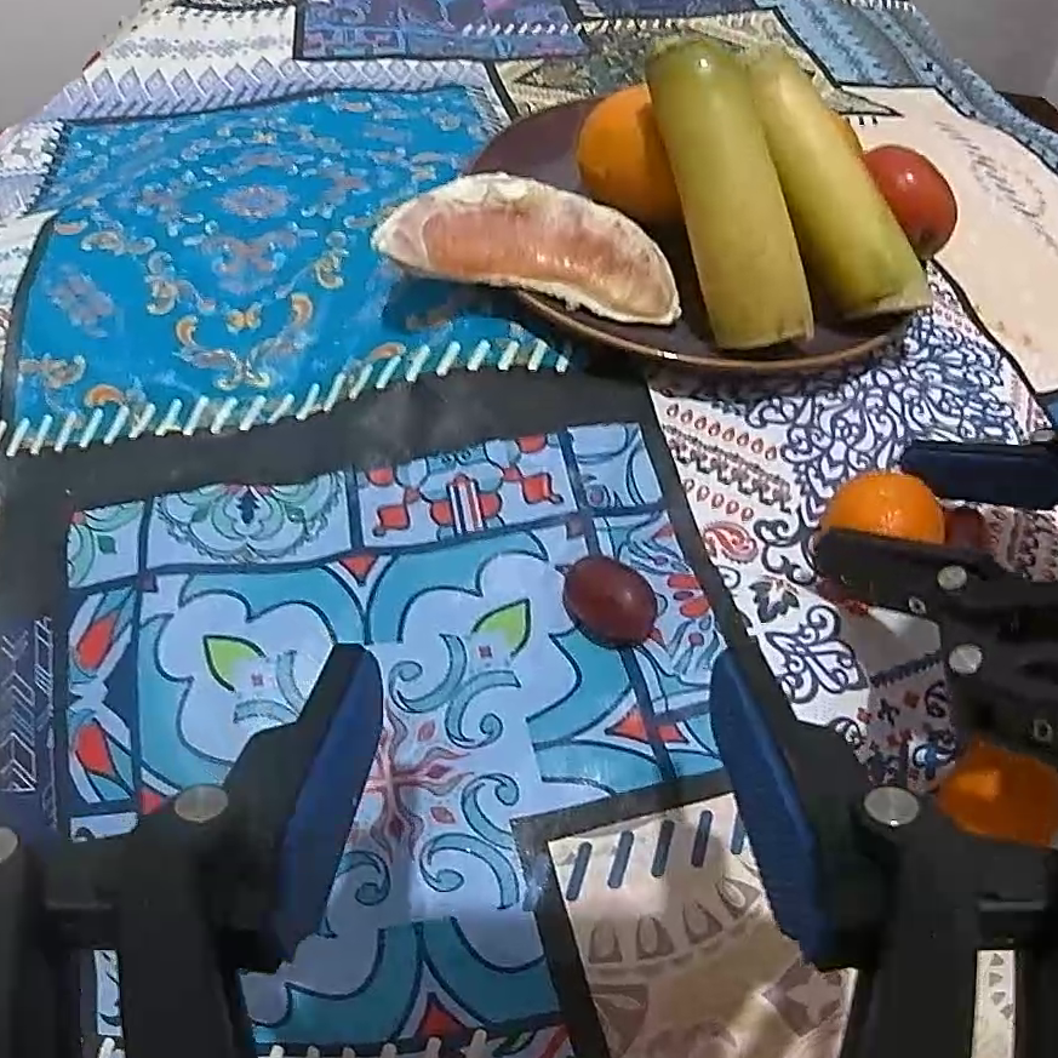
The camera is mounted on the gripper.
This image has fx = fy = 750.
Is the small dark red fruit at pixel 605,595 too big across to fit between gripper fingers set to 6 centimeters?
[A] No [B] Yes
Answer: A
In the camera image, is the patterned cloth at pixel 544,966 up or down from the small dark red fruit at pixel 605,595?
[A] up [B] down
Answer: B
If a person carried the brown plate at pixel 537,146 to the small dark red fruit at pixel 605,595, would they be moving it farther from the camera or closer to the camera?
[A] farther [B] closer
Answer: B
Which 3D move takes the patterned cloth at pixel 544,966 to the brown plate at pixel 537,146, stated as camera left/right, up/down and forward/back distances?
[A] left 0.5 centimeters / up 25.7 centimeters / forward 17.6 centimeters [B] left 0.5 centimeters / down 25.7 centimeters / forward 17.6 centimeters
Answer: A
